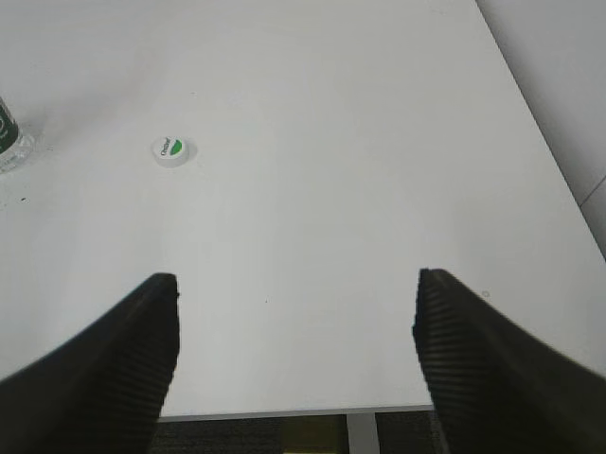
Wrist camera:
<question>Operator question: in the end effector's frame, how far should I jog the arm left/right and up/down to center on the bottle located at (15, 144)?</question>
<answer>9.8 in to the left and 1.8 in down.</answer>
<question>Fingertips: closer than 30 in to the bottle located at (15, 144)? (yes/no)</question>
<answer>Yes.</answer>
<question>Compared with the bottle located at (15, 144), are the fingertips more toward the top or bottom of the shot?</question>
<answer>Bottom.</answer>
